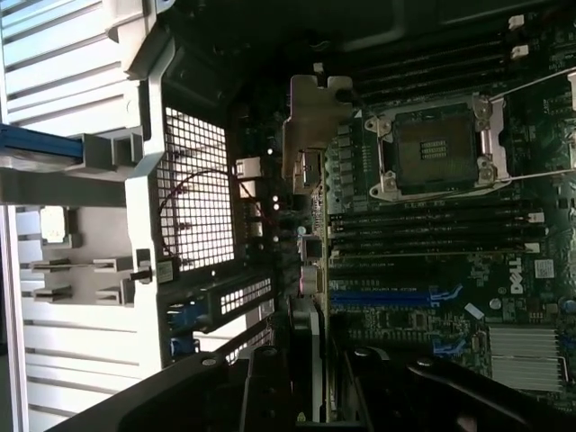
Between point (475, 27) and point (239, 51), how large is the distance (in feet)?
0.584

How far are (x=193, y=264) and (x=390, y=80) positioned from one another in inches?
8.30

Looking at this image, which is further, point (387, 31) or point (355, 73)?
point (355, 73)

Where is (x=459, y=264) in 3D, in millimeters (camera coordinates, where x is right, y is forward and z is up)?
(133, 272, -34)

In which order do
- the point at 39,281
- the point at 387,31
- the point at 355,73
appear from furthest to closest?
1. the point at 39,281
2. the point at 355,73
3. the point at 387,31

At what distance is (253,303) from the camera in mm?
286

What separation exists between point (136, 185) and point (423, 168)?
209 millimetres

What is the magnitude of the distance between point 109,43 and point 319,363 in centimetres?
46.1

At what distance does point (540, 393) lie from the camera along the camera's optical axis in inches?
10.03

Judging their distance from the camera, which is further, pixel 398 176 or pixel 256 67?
pixel 256 67

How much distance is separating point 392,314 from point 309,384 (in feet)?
0.595

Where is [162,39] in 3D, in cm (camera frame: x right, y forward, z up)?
(-7.1, 20.1, 10.4)

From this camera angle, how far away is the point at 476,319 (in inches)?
10.58

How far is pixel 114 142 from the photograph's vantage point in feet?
1.199

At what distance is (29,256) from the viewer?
19.42 inches

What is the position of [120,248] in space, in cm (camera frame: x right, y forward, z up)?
(-19.8, 42.0, -3.4)

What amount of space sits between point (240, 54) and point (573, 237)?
0.277 metres

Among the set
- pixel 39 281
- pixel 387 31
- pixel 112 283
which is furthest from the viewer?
pixel 39 281

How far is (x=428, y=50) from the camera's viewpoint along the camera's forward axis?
275 millimetres

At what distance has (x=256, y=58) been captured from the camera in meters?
0.295

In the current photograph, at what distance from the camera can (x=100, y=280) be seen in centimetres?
43.0

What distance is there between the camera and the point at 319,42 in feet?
0.936
